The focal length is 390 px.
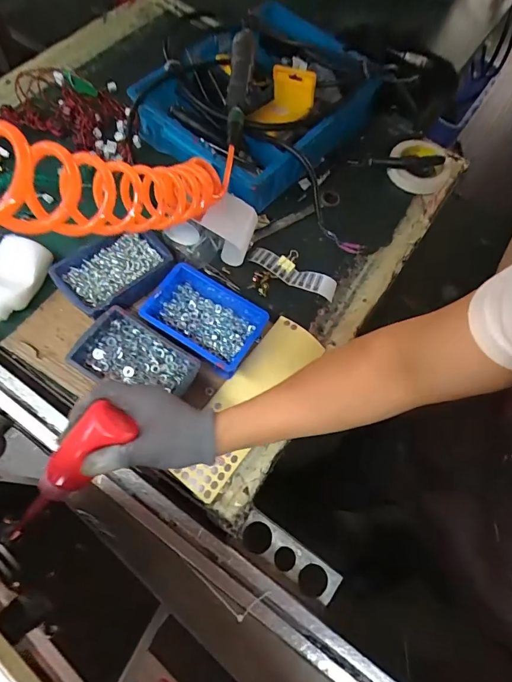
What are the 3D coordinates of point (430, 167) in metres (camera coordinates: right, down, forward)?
(0.311, -0.309, 0.699)

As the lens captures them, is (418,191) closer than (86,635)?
No

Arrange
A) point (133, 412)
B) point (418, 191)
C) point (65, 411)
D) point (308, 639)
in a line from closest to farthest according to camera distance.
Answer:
1. point (133, 412)
2. point (308, 639)
3. point (65, 411)
4. point (418, 191)

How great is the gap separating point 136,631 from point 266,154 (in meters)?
0.690

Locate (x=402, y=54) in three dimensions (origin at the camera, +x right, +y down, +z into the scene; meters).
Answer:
(0.287, -0.563, 0.771)

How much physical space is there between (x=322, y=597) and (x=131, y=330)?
1.412 feet

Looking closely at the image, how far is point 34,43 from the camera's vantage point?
1589 mm

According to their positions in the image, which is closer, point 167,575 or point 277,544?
point 167,575

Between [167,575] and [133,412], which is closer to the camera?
[133,412]

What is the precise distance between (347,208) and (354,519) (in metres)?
0.781

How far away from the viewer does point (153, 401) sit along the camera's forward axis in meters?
0.366

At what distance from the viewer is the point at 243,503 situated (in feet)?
1.570

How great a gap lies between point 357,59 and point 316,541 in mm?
1128

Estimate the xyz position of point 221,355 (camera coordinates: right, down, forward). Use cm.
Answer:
(-4.6, 2.0, 53.3)

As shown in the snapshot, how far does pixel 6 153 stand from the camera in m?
0.643

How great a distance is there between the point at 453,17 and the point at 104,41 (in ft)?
3.620

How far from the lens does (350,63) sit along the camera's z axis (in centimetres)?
73.3

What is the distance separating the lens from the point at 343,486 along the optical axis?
0.993 meters

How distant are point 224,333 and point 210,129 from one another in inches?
15.06

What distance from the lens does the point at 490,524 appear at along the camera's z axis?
1.266 ft

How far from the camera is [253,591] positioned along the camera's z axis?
463mm

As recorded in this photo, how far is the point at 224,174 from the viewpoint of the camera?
23.58 inches

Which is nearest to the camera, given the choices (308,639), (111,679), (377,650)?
(111,679)
